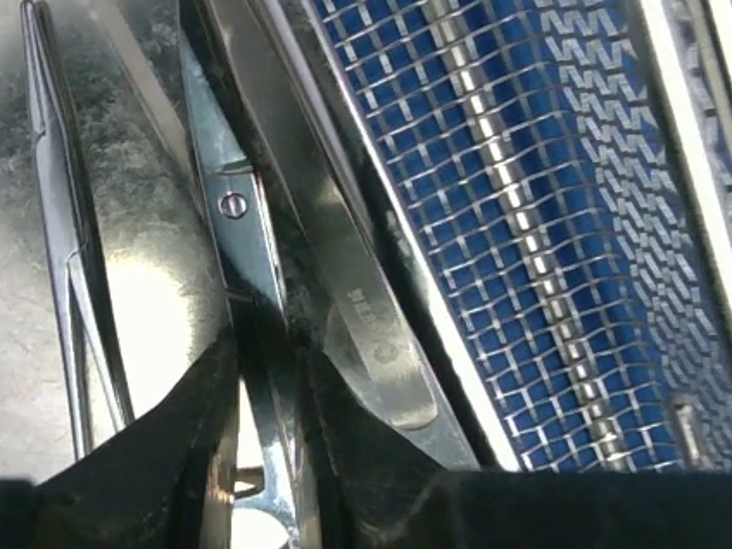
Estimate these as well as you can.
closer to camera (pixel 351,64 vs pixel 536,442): pixel 351,64
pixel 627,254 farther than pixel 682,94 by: 6.7 centimetres
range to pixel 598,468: 17.0 centimetres
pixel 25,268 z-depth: 14.2 centimetres
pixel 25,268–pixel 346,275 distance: 6.5 centimetres
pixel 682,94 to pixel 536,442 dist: 10.4 centimetres
